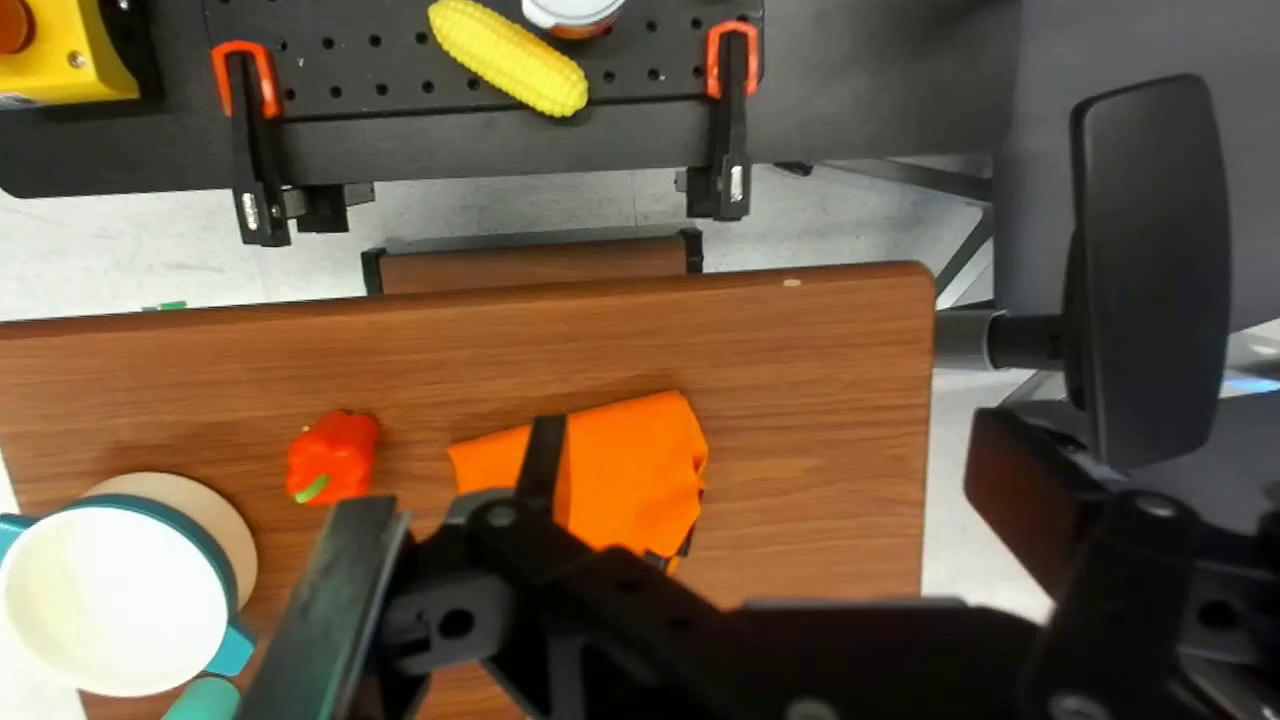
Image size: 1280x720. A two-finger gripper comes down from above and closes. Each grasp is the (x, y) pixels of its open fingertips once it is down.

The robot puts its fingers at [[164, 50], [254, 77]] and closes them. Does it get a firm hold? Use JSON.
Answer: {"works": false, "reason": "finger_hits_object"}

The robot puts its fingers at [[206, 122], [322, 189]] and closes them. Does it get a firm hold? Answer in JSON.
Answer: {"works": true}

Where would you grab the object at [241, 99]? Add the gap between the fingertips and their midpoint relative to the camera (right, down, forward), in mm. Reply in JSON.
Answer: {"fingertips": [[229, 150], [294, 144]], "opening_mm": 35, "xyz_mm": [-207, -118, 403]}

